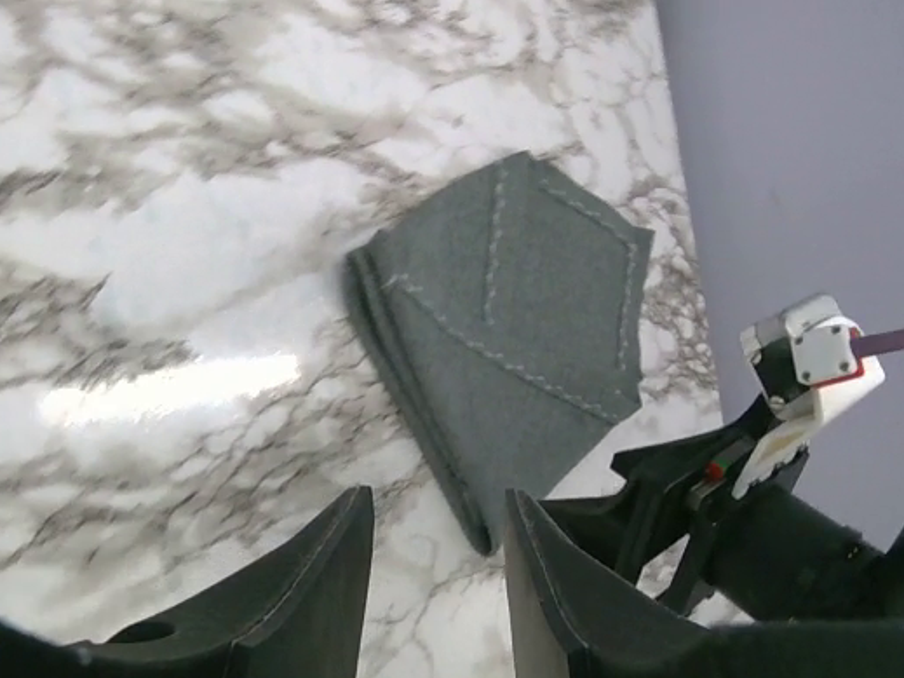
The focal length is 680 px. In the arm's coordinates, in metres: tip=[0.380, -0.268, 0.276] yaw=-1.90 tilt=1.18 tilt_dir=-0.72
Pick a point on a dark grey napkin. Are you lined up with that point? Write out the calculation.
Dark grey napkin: at (493, 305)
Going straight down, the gripper lands at: (107, 514)
Gap right in the image ~ 0.252 m
Gap up in the image ~ 0.157 m
Image right, in the arm's axes = (cos(yaw), sin(yaw)) = (cos(-1.90), sin(-1.90)) = (-0.323, -0.946)
Image up, in the arm's axes = (-sin(yaw), cos(yaw)) = (0.946, -0.323)
Move = gap right * image right + gap up * image up = 0.252 * (-0.323, -0.946) + 0.157 * (0.946, -0.323) = (0.067, -0.289) m
Target = tip + move = (0.380, -0.268) + (0.067, -0.289) = (0.447, -0.557) m
Length of the move = sqrt(0.067**2 + (-0.289)**2) = 0.297 m
Lined up (within 0.02 m)? 0.297 >= 0.02, so no
